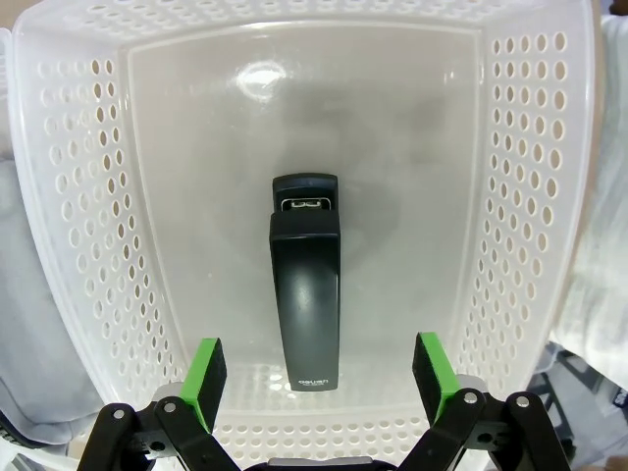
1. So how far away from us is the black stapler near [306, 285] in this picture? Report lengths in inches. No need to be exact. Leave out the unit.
6
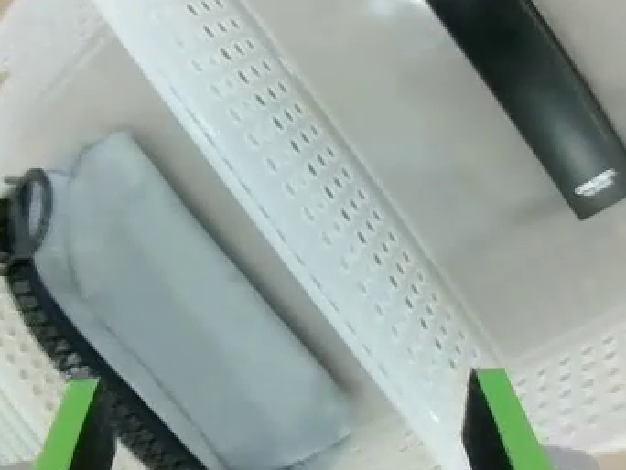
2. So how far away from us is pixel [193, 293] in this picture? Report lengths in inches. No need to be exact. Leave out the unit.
13
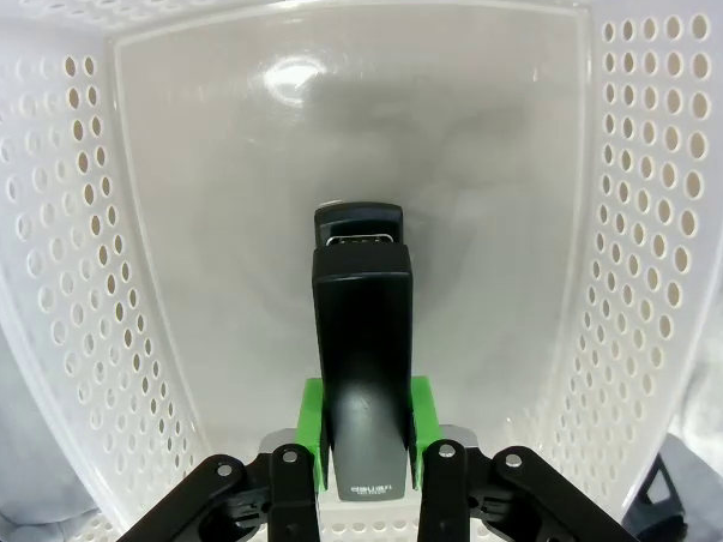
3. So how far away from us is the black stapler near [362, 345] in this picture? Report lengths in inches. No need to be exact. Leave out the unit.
5
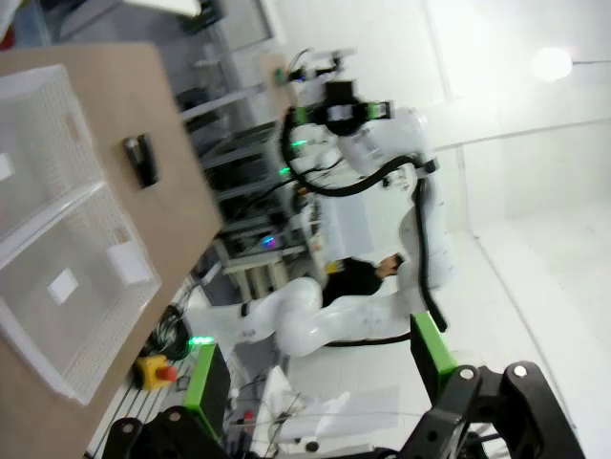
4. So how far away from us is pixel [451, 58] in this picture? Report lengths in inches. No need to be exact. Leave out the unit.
120
